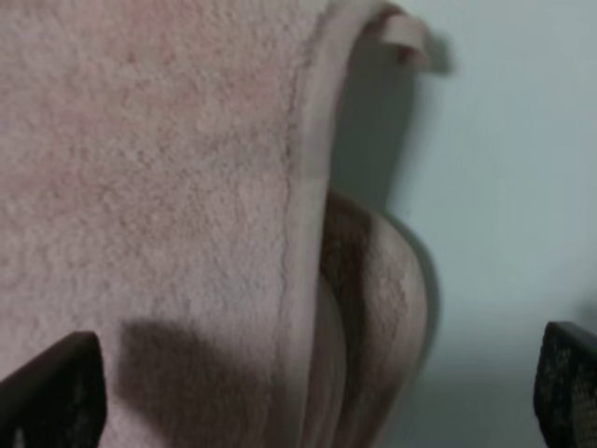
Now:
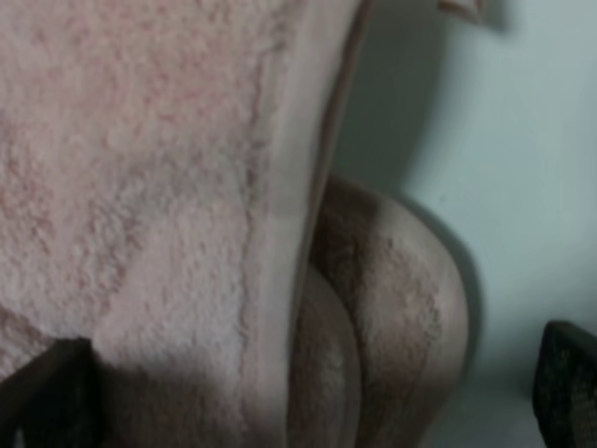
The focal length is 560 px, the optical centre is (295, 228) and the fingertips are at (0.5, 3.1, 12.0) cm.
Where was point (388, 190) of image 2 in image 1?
[371, 205]
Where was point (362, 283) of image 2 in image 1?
[346, 272]
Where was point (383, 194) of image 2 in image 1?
[365, 204]
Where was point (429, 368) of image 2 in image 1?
[397, 339]
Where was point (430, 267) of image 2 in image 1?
[397, 258]
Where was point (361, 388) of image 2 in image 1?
[346, 359]
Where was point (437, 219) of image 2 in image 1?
[406, 228]
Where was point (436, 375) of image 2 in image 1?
[403, 346]
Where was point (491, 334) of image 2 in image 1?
[447, 324]
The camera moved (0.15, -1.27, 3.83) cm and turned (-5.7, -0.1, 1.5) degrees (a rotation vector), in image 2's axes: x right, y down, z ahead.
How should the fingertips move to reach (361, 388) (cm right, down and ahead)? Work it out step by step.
In image 1: (346, 359)
Lens distortion: small
Without the rotation = (346, 359) rotated by (5.7, 0.1, -1.5) degrees = (349, 300)
Shift in y = 300 - 388 = -88 px
Pixels from centre = 300 - 228 = 72 px
Depth = (focal length * move down - pixels from centre * move ahead) / shift = (560 * (-1.27) - 72 * 3.83) / (-88) = (-711.2 - 275.76) / (-88) = -986.96 / (-88) = 11.2 cm
Right of the camera = (x - centre x) * depth / focal length = (361 - 295) * 11.2 / 560 = 1.3 cm
Down from the camera = (y - centre y) * depth / focal length = (388 - 228) * 11.2 / 560 = 3.2 cm
Offset = (right, down, depth) - fingertips = (1.3, 3.2, 11.2) - (0.5, 3.1, 12.0) = (0.8, 0.1, -0.8) cm
Is that point where the fingertips would close? yes
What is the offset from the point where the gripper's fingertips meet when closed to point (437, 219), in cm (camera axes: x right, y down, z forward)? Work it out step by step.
In image 1: (406, 228)
Lens distortion: small
Without the rotation = (406, 228) rotated by (5.7, 0.1, -1.5) degrees = (407, 169)
Shift in y = 169 - 219 = -50 px
Pixels from centre = 169 - 228 = -59 px
Depth = (focal length * move down - pixels from centre * move ahead) / shift = (560 * (-1.27) - (-59) * 3.83) / (-50) = (-711.2 - (-225.97)) / (-50) = -485.23 / (-50) = 9.7 cm
Right of the camera = (x - centre x) * depth / focal length = (437 - 295) * 9.7 / 560 = 2.5 cm
Down from the camera = (y - centre y) * depth / focal length = (219 - 228) * 9.7 / 560 = -0.2 cm
Offset = (right, down, depth) - fingertips = (2.5, -0.2, 9.7) - (0.5, 3.1, 12.0) = (2.0, -3.3, -2.3) cm
Is that point where the fingertips would close? no
